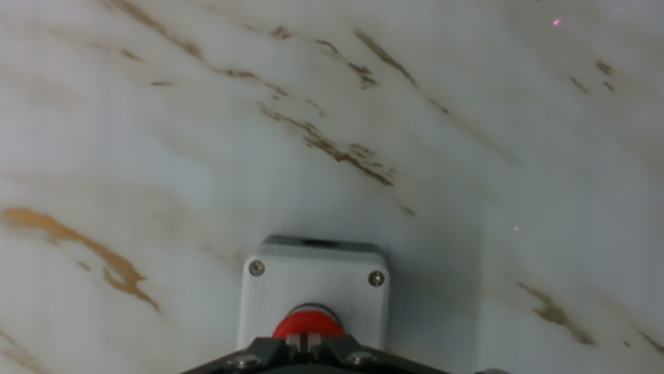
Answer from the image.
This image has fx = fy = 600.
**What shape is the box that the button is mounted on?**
It is roughly square with rounded corners.

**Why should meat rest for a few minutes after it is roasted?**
Resting helps the meat hold on to its juices when it is cut.

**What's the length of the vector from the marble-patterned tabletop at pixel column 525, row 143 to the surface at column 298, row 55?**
~137 mm

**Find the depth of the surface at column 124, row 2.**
~342 mm

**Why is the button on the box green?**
The button isn't green; it is red.

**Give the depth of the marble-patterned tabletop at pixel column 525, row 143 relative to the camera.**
~341 mm

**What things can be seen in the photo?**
A boxed push button, a marble-patterned surface and part of a black gripper.

